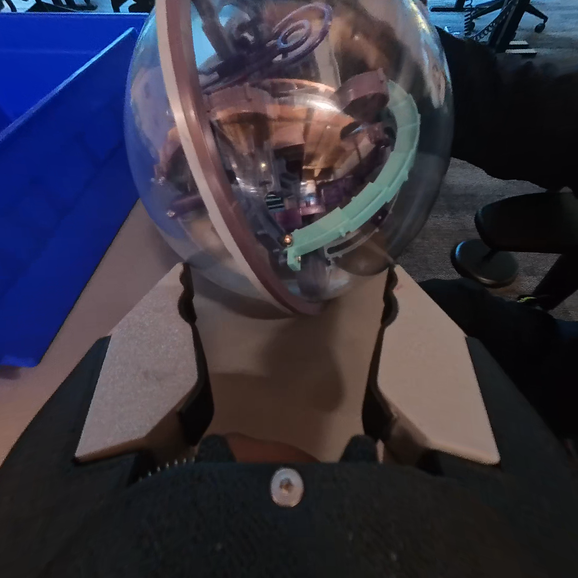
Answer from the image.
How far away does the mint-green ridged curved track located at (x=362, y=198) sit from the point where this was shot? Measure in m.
It's 0.096 m away.
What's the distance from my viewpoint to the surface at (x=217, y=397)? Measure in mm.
Roughly 168 mm.
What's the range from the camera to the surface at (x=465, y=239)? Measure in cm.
Roughly 123.5 cm from the viewpoint.
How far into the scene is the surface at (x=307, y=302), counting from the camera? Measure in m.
The depth is 0.115 m.
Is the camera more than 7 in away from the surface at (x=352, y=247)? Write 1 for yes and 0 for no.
0
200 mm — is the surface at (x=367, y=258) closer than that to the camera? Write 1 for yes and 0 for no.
1
